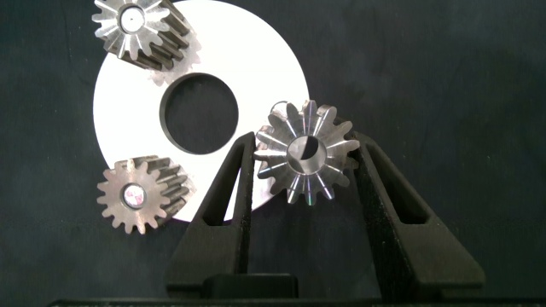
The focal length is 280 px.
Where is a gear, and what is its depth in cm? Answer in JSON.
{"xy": [316, 154], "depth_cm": 11.1}
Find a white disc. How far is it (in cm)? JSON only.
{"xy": [237, 51], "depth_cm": 17.1}
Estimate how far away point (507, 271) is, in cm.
17.7
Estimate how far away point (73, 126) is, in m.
0.185
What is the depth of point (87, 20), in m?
0.179
